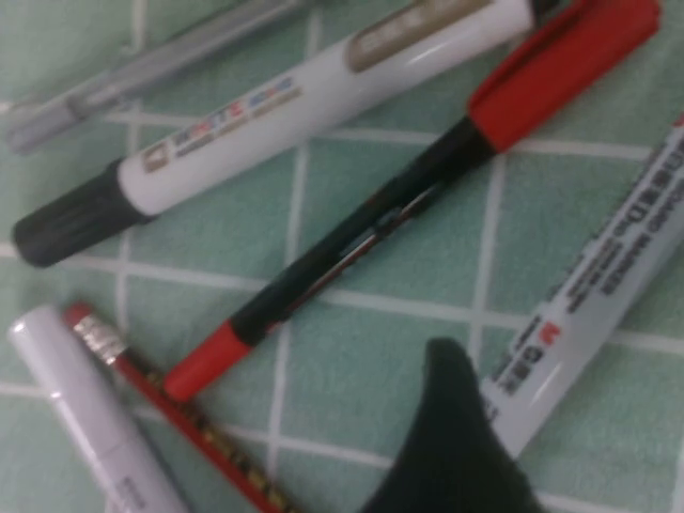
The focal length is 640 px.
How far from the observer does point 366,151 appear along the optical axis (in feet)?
0.552

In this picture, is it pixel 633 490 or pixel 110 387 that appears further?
pixel 110 387

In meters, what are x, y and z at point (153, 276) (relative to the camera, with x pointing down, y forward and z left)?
(0.004, 0.189, 0.053)

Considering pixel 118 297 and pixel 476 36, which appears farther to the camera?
pixel 118 297

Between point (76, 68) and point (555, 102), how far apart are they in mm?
136

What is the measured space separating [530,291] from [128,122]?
120 mm

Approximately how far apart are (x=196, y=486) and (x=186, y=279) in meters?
0.062

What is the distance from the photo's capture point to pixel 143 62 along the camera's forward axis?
0.591 ft

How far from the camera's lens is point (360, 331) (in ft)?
0.569

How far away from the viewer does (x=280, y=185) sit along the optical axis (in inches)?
6.94

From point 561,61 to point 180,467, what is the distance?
15.0cm

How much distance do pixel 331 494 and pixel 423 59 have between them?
11.7 centimetres

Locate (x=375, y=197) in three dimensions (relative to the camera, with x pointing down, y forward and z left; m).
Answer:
(-0.017, 0.160, -0.011)

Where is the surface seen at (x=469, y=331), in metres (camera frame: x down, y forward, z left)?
(0.017, 0.165, -0.035)

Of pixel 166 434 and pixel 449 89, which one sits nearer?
pixel 449 89

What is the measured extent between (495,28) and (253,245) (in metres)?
0.083

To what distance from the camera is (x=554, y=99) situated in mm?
141

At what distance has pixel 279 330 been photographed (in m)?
0.180

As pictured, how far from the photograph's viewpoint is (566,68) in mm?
139

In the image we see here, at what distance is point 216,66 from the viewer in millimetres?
177

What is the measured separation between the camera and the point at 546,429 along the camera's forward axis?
162 mm
